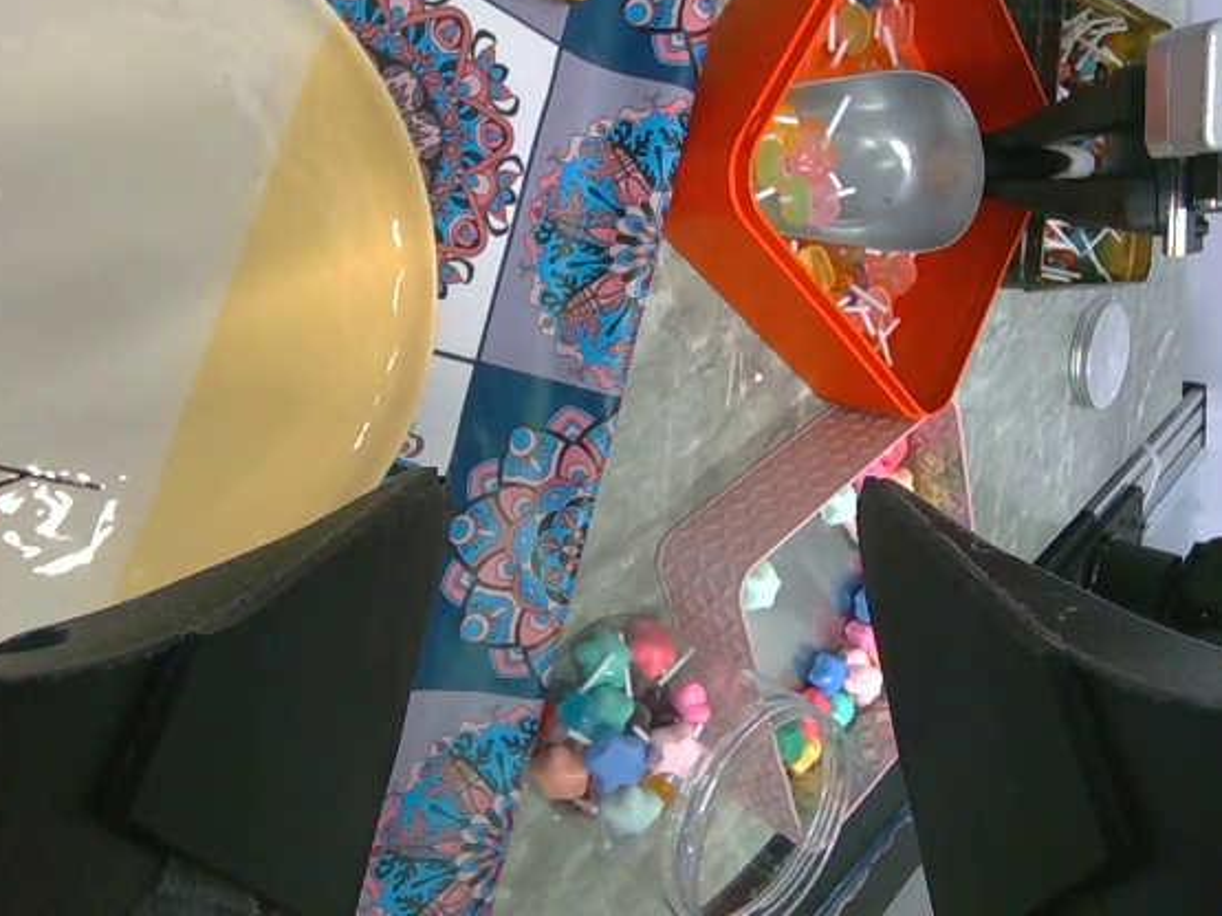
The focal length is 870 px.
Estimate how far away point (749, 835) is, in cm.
45.5
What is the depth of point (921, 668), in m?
0.112
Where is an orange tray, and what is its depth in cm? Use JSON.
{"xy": [961, 23], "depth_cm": 42.1}
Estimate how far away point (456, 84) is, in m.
0.279
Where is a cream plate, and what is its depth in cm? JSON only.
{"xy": [212, 238], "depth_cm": 23.0}
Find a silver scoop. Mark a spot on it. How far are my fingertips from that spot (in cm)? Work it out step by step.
Where the fingertips would meet: pixel (651, 495), depth ≈ 14.9 cm
Silver scoop: pixel (906, 135), depth ≈ 38.7 cm
Ahead = object depth - fingertip depth = 38.7 - 14.9 = 23.8 cm
Right of the fingertips ≈ 10.5 cm
Down from the fingertips ≈ -13.4 cm
Distance = √(ahead² + right² + down²) = √(23.8² + 10.5² + (-13.4)²) = 29.3 cm
